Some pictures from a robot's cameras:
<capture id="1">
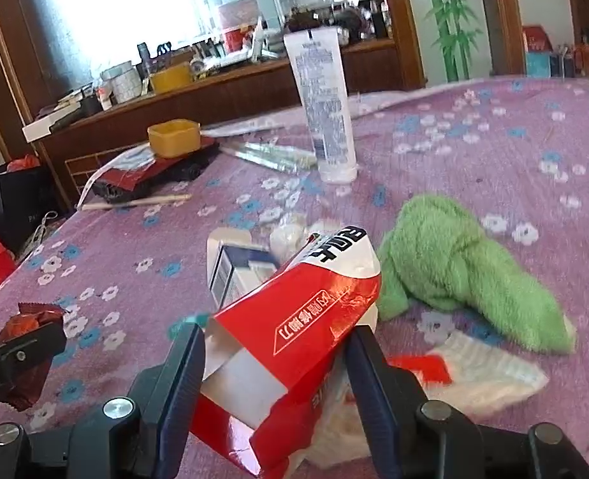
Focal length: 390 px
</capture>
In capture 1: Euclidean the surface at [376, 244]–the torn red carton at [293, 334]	20.7 centimetres
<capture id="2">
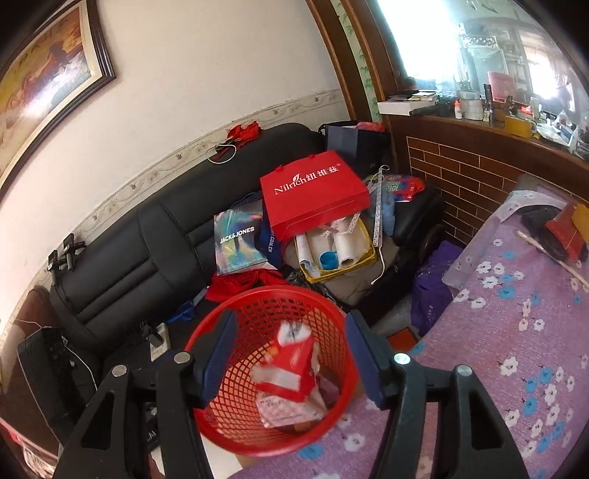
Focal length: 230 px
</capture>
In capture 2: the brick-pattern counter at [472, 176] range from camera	61.0 centimetres
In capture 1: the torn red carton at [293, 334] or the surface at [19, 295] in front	the torn red carton at [293, 334]
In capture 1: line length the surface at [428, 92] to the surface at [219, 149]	36.2 centimetres
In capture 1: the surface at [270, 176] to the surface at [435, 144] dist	20.6 centimetres
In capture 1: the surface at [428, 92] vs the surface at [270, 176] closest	the surface at [270, 176]
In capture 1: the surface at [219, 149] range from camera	60.4 centimetres
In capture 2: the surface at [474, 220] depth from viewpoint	69.4 centimetres
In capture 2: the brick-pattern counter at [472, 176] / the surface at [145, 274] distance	142.9 centimetres
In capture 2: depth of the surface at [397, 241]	75.9 centimetres
